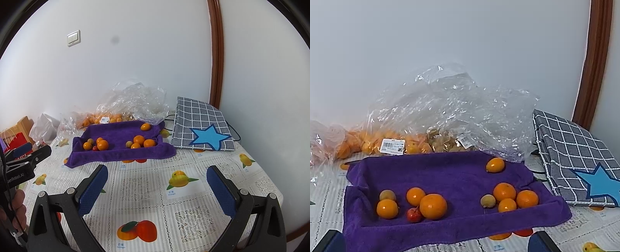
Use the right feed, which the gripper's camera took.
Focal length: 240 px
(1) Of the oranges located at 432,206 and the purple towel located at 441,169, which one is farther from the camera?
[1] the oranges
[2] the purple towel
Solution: [2] the purple towel
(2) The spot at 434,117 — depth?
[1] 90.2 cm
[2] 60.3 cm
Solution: [2] 60.3 cm
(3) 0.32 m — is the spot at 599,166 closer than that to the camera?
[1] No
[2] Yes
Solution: [1] No
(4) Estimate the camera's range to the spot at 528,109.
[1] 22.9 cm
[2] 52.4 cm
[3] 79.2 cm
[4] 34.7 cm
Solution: [2] 52.4 cm
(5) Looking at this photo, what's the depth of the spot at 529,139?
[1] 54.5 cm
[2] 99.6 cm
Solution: [1] 54.5 cm
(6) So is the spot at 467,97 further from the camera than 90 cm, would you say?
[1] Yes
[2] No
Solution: [2] No
